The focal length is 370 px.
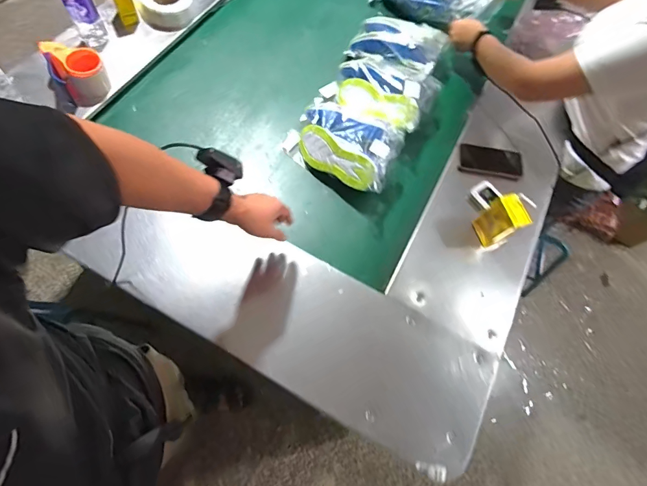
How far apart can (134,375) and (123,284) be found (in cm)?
24.7

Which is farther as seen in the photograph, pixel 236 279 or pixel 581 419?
pixel 581 419

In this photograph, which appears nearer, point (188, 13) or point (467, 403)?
point (467, 403)

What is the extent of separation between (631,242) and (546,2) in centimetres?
106.6

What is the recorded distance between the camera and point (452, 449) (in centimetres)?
64.1

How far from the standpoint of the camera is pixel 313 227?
83.3 centimetres

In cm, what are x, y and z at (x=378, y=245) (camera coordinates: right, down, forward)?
(12.1, 0.5, 82.4)

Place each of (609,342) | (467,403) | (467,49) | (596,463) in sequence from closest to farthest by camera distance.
1. (467,403)
2. (467,49)
3. (596,463)
4. (609,342)

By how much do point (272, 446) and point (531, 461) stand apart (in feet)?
2.983

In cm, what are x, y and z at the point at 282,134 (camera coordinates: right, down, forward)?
(-10.2, -26.9, 90.5)

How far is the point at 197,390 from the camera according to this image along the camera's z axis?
121.0 centimetres

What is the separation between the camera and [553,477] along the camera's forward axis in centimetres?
130.0

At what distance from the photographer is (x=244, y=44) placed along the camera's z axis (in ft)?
3.280

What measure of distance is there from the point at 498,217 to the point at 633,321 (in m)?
1.218

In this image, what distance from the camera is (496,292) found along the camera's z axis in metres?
0.777

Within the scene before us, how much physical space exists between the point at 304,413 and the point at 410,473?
39.9 centimetres

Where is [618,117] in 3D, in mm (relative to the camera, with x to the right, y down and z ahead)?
(642, -275, 822)

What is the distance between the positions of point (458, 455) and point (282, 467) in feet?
2.589

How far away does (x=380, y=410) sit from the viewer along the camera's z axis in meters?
0.676

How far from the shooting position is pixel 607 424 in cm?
137.7

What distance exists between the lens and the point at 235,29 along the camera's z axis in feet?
3.322

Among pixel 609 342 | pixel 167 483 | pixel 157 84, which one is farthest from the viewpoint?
pixel 609 342

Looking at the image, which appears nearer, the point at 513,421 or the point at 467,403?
the point at 467,403
